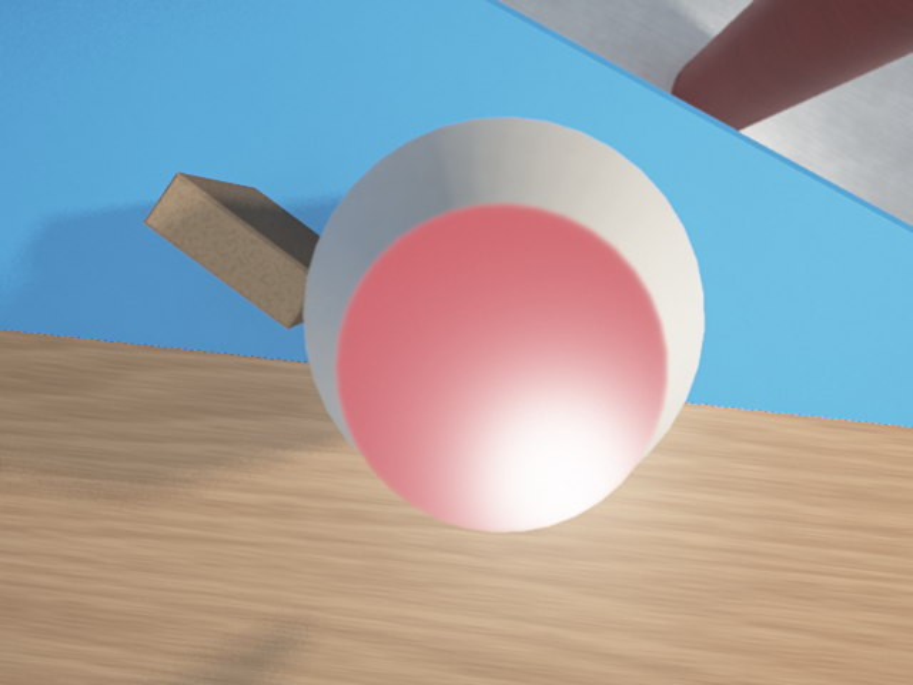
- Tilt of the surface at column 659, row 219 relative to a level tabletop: 61°
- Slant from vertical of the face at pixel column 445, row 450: 90°
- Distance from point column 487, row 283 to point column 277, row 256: 10.1 cm
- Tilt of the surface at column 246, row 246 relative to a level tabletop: 0°
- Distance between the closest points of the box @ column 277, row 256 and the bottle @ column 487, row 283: 0.8 cm
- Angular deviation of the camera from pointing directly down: 8°
